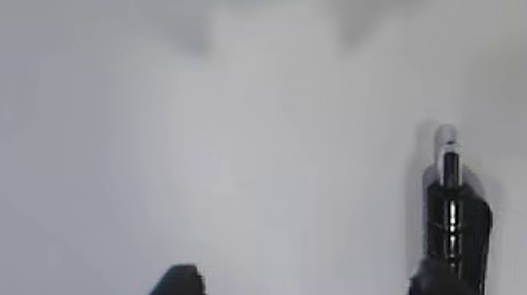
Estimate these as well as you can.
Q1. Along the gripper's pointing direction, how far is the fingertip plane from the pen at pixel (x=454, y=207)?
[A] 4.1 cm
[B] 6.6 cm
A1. [B]

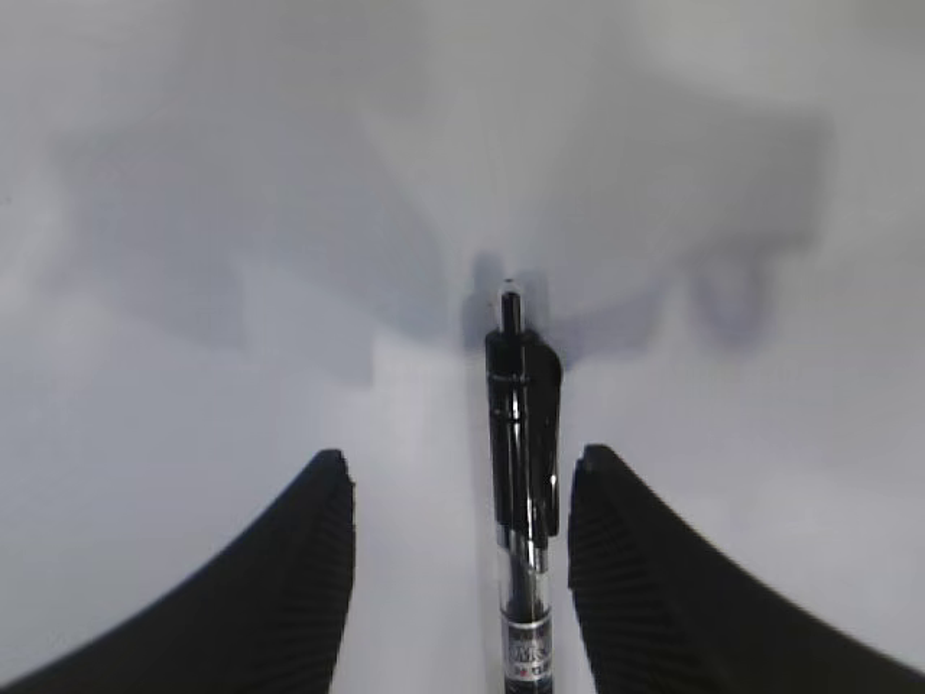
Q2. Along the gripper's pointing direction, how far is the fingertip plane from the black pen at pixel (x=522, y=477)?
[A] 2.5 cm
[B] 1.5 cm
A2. [A]

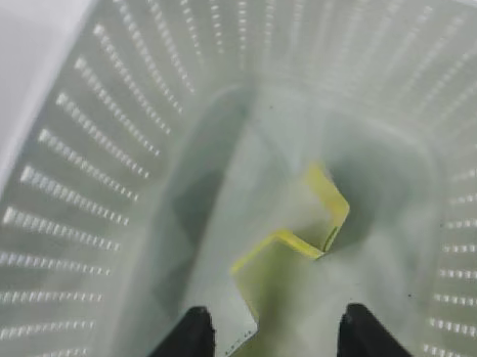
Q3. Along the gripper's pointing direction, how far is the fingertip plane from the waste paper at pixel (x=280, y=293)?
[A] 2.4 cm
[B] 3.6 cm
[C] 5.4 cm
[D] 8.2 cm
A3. [D]

